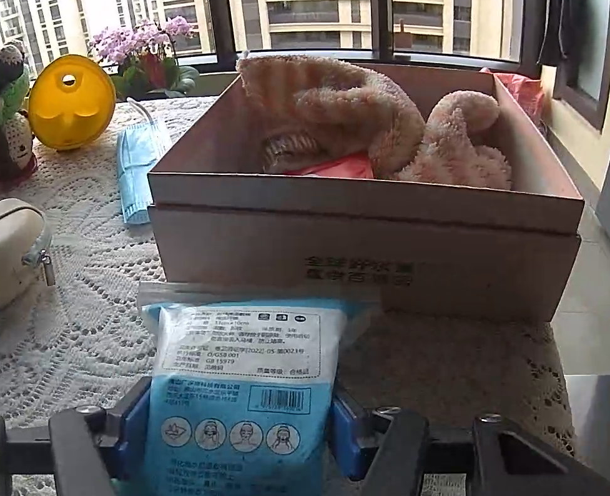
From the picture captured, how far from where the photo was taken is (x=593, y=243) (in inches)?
46.88

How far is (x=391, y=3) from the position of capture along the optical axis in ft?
5.725

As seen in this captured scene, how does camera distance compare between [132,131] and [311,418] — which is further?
[132,131]

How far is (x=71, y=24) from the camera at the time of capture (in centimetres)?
192.0

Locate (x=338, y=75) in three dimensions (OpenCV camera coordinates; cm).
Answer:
(2.5, -11.7, 30.1)

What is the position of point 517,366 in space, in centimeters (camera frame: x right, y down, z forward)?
(9.9, 5.2, 19.4)

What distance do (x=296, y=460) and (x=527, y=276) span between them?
14.6 centimetres

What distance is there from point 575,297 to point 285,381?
44.97 inches

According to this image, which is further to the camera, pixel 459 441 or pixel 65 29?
pixel 65 29

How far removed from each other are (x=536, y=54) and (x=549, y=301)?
1958mm

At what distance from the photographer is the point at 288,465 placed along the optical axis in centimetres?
10.5

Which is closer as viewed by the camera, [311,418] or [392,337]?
[311,418]

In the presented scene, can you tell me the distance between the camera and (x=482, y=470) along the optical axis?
2.87 inches

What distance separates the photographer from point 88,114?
0.403m

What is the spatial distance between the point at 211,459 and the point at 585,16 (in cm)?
183.8

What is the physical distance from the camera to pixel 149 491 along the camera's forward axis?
0.099 meters

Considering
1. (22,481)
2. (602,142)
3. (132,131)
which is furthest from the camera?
(602,142)

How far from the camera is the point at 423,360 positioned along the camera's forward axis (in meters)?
0.200

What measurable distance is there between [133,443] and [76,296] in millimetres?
169

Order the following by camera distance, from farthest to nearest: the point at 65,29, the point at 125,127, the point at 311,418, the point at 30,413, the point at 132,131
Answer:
the point at 65,29
the point at 125,127
the point at 132,131
the point at 30,413
the point at 311,418

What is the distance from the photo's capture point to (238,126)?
1.042 feet

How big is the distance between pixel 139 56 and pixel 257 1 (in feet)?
1.899

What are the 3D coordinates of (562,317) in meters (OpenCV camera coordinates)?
(0.615, 0.149, 0.975)
